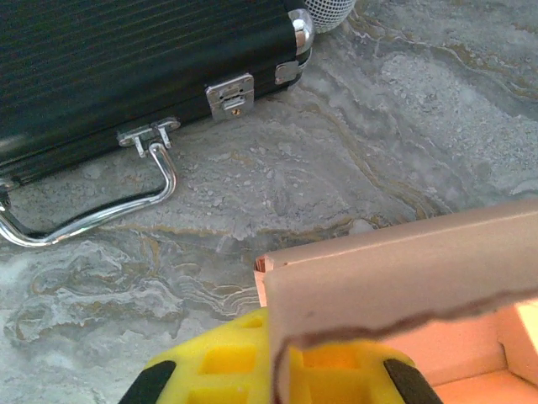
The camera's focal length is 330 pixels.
Q1. Swiping the chrome handle near (100,211) toward the gripper: right or left, from the camera's view?
A1. Right.

Q2. If the image is revealed gradually from the bottom up, which of the chrome handle near (100,211) or the metal latch near (229,95) appears first?
A2. The chrome handle.

Q3. Is a rightward move in the image the correct choice for getting from the metal latch near (229,95) to the chrome handle near (100,211)?
A3. No.

Q4. If rows were numbered upward starting from the bottom edge, which of the chrome handle near (100,211) or the metal latch near (229,95) would be in a lower-numbered row?
A4. The chrome handle.

